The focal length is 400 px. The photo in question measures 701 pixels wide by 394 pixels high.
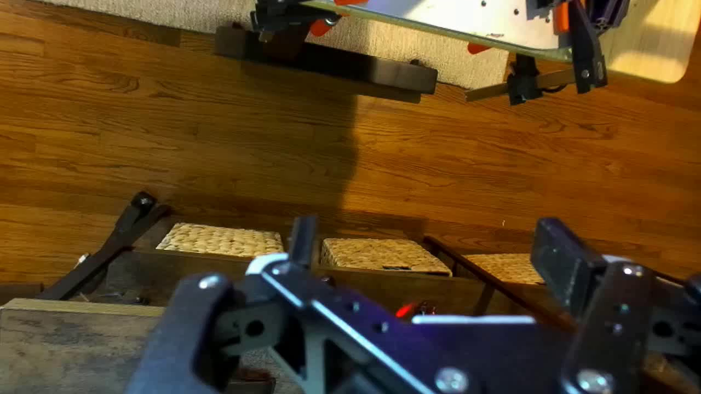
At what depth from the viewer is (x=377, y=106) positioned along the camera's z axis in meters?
1.34

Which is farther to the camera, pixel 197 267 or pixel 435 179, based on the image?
pixel 435 179

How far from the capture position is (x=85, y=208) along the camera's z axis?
1.20 metres

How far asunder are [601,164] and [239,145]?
4.534ft

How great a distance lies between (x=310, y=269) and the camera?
0.12 metres

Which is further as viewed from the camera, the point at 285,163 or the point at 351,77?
the point at 285,163

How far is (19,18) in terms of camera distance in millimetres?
1078

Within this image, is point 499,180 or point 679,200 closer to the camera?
point 499,180

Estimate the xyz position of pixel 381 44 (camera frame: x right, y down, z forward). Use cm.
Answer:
(8.9, -48.4, 126.5)

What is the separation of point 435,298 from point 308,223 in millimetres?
918

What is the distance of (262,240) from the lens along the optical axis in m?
1.12

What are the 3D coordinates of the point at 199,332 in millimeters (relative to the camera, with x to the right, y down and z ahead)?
(-34, 30, 89)

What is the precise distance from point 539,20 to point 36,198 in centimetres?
135.3

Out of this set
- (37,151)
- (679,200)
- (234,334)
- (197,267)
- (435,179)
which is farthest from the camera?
(679,200)

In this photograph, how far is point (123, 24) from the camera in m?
1.13

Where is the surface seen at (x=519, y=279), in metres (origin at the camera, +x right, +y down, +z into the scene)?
(0.490, 0.241, 1.181)

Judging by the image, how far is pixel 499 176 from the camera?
149.4cm

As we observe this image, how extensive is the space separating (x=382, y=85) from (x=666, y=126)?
124.2 centimetres

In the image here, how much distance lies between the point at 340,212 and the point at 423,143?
0.38m

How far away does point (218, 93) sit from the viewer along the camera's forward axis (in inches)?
48.19

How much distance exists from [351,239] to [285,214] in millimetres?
240

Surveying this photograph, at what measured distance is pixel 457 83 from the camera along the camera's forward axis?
135.9 centimetres

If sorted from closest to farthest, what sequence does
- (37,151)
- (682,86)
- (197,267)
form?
1. (197,267)
2. (37,151)
3. (682,86)
